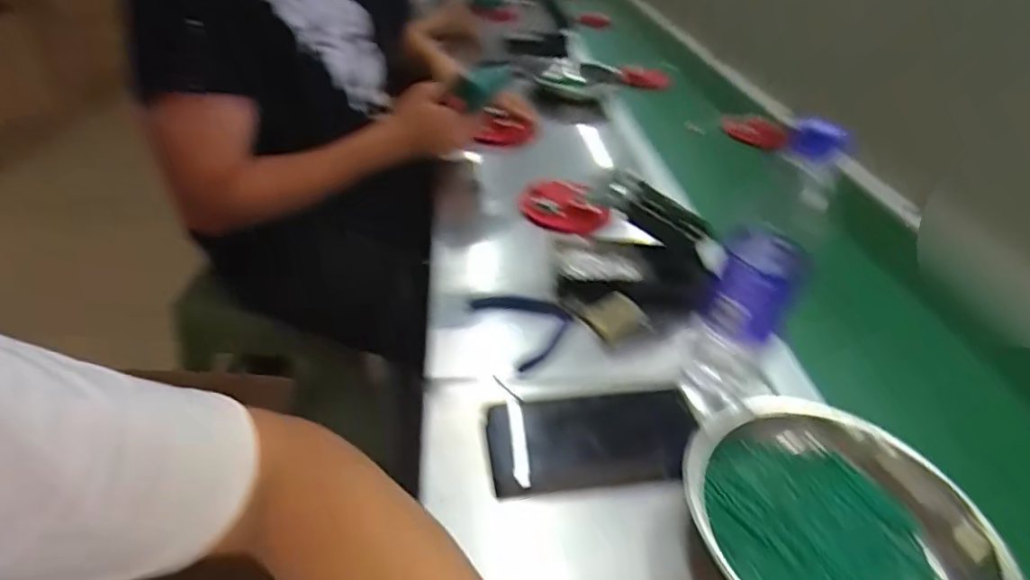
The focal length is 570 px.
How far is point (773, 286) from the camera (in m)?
0.41
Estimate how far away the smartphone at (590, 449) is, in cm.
41.9
